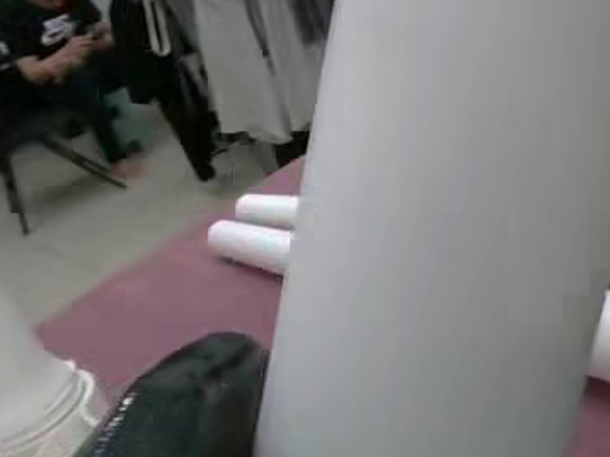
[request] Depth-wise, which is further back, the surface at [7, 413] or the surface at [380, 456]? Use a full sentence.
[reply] Between the surface at [7, 413] and the surface at [380, 456], the more distant from the lens is the surface at [7, 413].
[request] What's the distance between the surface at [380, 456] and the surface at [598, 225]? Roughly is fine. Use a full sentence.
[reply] The 3D distance between the surface at [380, 456] and the surface at [598, 225] comes to 3 centimeters.
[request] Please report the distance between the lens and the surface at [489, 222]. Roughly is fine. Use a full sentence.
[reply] From the lens, the surface at [489, 222] is about 7 centimeters away.
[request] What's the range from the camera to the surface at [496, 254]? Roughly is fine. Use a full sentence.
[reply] The range from the camera to the surface at [496, 254] is 7 centimeters.
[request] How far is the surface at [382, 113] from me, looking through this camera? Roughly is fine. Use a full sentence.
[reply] Measured from the camera, the surface at [382, 113] is 7 centimeters away.
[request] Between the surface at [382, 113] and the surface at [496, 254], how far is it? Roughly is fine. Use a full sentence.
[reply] The distance of the surface at [496, 254] from the surface at [382, 113] is about 2 centimeters.
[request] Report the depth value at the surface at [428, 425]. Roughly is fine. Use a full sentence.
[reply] The distance from the camera to the surface at [428, 425] is 7 centimeters.
